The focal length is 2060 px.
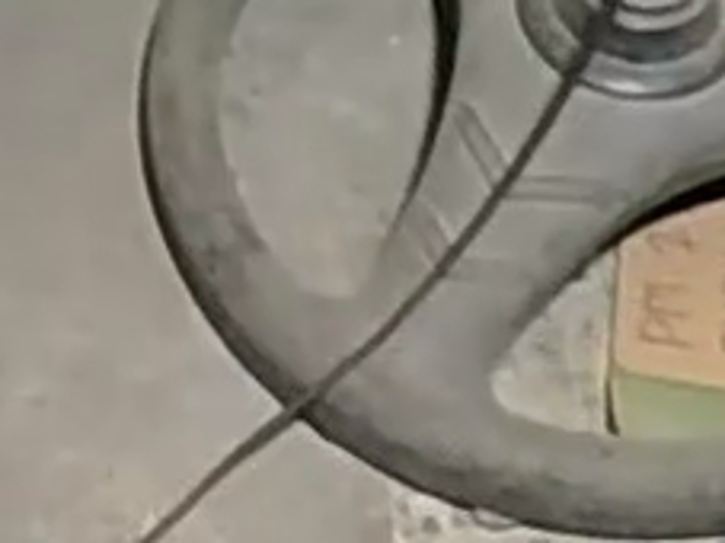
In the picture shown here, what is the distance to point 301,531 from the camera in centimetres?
82.5

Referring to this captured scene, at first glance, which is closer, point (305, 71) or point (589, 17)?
point (589, 17)

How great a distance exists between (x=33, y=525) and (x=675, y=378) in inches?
10.83

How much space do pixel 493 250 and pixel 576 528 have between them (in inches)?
4.55

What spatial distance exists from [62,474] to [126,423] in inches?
1.36

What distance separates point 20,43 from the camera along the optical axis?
0.955 metres

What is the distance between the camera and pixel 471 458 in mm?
817

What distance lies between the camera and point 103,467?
0.840m

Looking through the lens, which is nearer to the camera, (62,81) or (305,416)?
(305,416)

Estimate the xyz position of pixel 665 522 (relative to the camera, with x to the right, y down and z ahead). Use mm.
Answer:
(118, 97, 810)

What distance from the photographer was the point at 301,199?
0.911 metres

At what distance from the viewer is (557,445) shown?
0.817 m

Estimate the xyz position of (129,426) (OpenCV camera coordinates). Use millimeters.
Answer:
(-96, 64, 852)

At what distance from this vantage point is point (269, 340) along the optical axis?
2.744 feet

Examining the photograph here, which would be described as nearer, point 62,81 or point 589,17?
point 589,17

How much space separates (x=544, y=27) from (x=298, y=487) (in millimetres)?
217

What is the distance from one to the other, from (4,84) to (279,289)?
18.9 cm

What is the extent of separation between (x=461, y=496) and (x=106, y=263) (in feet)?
0.630

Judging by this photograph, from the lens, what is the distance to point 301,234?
2.956ft

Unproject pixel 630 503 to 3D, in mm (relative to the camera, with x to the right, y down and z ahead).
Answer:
(104, 90, 807)

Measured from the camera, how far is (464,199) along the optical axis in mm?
846
